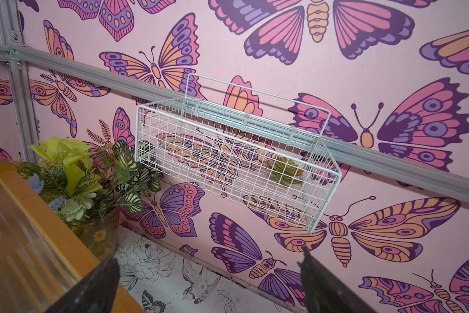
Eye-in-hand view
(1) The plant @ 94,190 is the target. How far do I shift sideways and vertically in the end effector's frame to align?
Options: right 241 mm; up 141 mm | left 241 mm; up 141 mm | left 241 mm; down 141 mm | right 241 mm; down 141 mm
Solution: left 241 mm; down 141 mm
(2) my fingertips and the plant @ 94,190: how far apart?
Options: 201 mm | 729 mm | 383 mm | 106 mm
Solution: 383 mm
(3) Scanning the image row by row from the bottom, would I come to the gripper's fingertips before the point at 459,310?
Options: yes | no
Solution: no
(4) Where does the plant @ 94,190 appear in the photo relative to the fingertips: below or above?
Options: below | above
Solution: above
